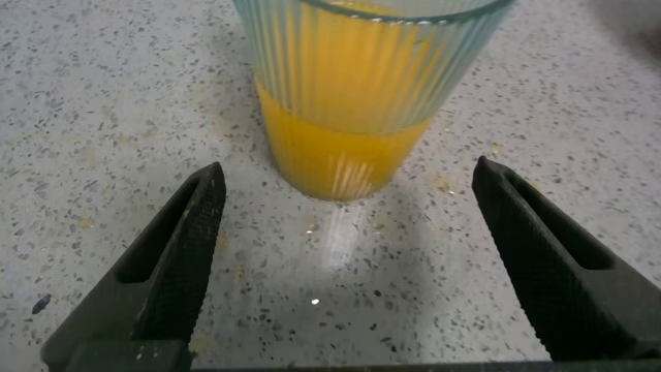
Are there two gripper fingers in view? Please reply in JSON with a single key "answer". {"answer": "yes"}
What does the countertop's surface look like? It is pale grey with lots of small dark and brownish speckles.
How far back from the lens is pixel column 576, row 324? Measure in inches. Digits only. 2.9
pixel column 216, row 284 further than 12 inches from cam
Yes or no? no
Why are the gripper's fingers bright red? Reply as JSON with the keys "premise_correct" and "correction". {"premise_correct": false, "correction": "The gripper's fingers are black, not bright red."}
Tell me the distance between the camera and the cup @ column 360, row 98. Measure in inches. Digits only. 3.7
